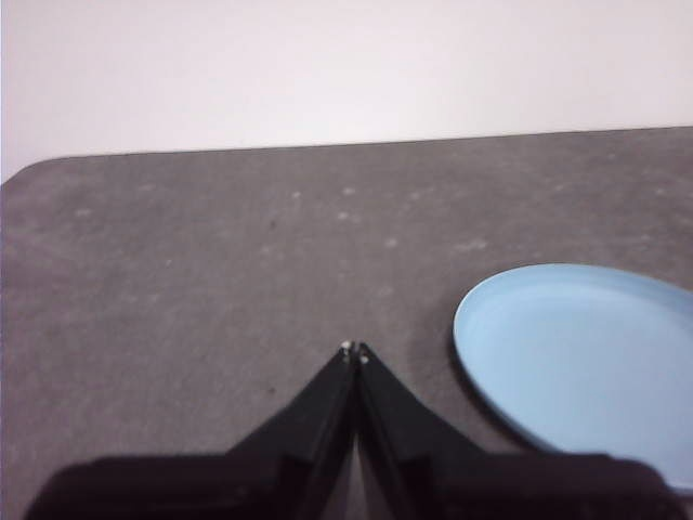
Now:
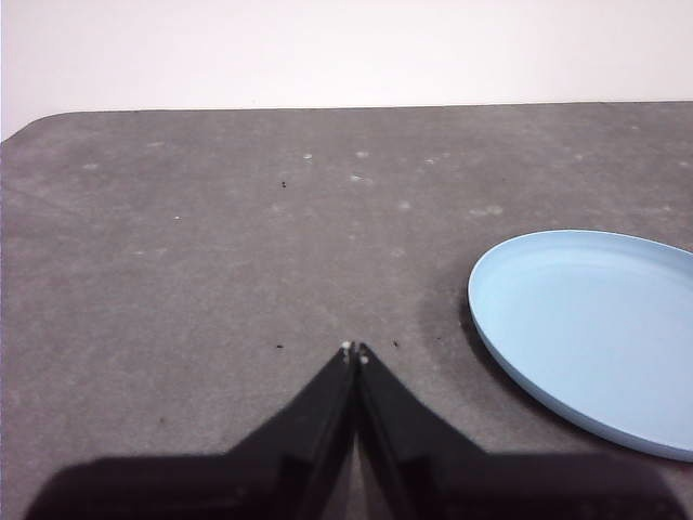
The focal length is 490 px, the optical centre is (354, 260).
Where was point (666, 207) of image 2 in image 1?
[643, 236]
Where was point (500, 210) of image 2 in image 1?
[484, 244]
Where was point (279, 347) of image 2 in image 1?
[272, 391]
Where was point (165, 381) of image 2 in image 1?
[160, 431]
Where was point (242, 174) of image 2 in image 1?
[232, 216]
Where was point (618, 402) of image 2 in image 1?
[602, 436]
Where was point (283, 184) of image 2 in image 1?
[272, 224]
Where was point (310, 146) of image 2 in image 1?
[298, 185]
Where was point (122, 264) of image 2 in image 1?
[116, 312]
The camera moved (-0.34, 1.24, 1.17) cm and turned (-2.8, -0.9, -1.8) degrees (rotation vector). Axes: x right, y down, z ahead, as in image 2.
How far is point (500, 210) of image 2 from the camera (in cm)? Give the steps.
Same point in image 1: (484, 244)
Lens distortion: small
Corrected for the turn = (484, 244) rotated by (2.8, 0.9, 1.8) degrees = (493, 224)
Parallax in y = 224 − 210 = 14 px
Pixels from centre = 224 − 260 = -36 px
Depth = (focal length × move down − pixels from centre × move ahead) ÷ parallax = (490 × 1.24 − (-36) × 1.17) ÷ 14 = (607.6 − (-42.12)) ÷ 14 = 649.72 ÷ 14 = 46.4 cm
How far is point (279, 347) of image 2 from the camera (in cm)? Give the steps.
Same point in image 1: (272, 391)
Lens distortion: small
Corrected for the turn = (272, 391) rotated by (2.8, 0.9, 1.8) degrees = (277, 363)
Parallax in y = 363 − 347 = 16 px
Pixels from centre = 363 − 260 = 103 px
Depth = (focal length × move down − pixels from centre × move ahead) ÷ parallax = (490 × 1.24 − 103 × 1.17) ÷ 16 = (607.6 − 120.51) ÷ 16 = 487.09 ÷ 16 = 30.4 cm
